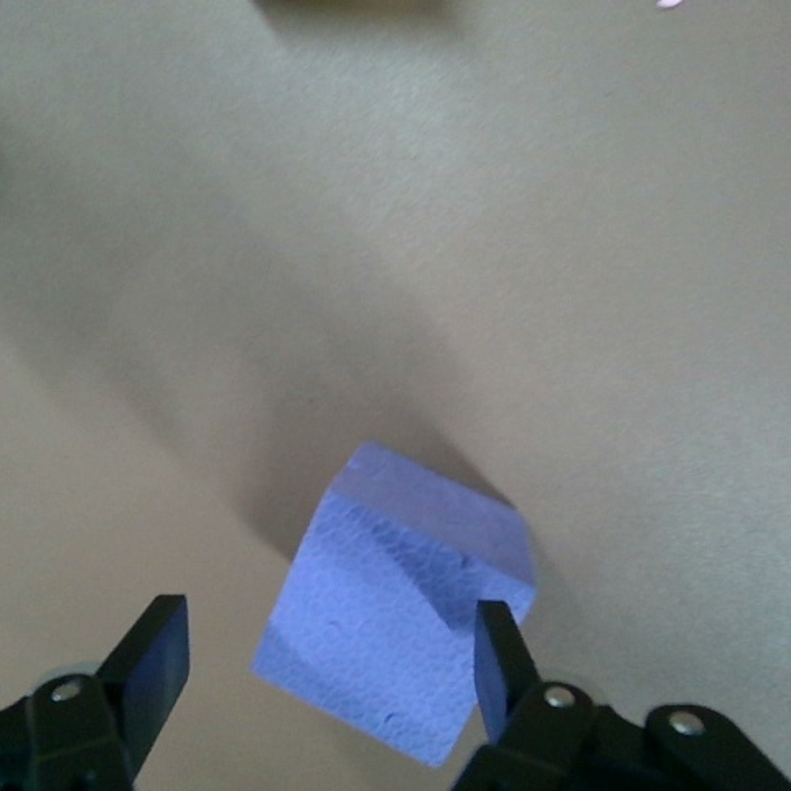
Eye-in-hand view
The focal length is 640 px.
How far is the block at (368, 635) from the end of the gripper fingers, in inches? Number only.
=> 0.4
